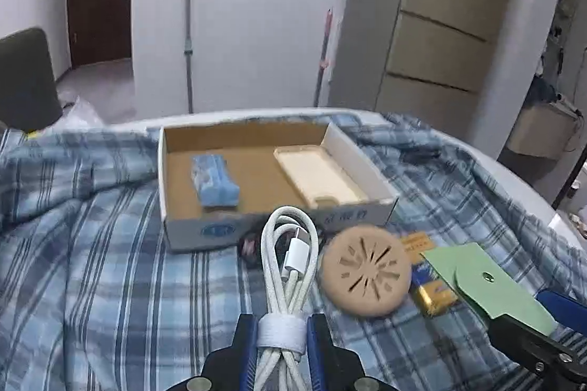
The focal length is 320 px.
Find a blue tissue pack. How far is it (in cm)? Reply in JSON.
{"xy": [216, 190], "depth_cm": 31.8}
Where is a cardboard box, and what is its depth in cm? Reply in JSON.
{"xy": [245, 144], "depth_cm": 43.0}
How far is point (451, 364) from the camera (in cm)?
23.7
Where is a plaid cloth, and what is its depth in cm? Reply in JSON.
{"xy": [51, 301], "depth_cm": 21.4}
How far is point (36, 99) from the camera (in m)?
0.748
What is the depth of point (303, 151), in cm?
44.5
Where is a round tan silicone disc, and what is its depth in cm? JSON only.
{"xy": [365, 266], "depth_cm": 27.2}
